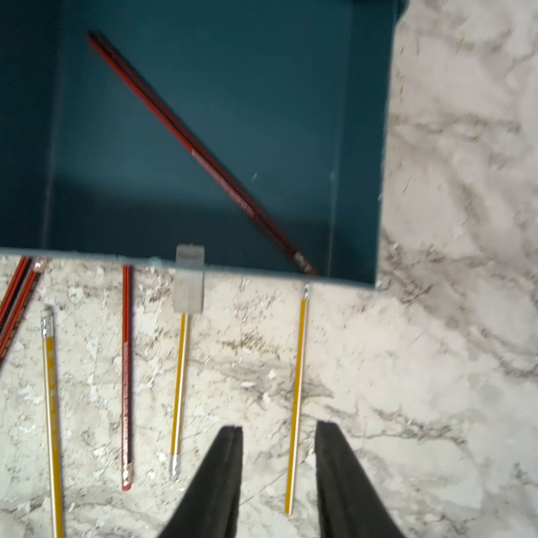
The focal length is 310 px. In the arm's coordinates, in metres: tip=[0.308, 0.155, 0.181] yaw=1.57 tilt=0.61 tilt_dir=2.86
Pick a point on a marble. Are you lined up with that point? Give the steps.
Marble: at (470, 235)
Spot straight below the gripper: (233, 358)
Error right in the picture ≈ 0.237 m
Error up in the picture ≈ 0.110 m
Picture right, in the arm's axes = (cos(yaw), sin(yaw)) = (cos(1.57), sin(1.57)) = (0.001, 1.000)
Picture up, in the arm's axes = (-sin(yaw), cos(yaw)) = (-1.000, 0.001)
Move = error right × picture right + error up × picture up = 0.237 × (0.001, 1.000) + 0.110 × (-1.000, 0.001) = (-0.110, 0.237) m
Target = tip + move = (0.308, 0.155) + (-0.110, 0.237) = (0.198, 0.392) m
Length of the move = √((-0.110)² + 0.237²) = 0.261 m
Lined up (within 0.02 m)? 0.261 ≥ 0.02, so no
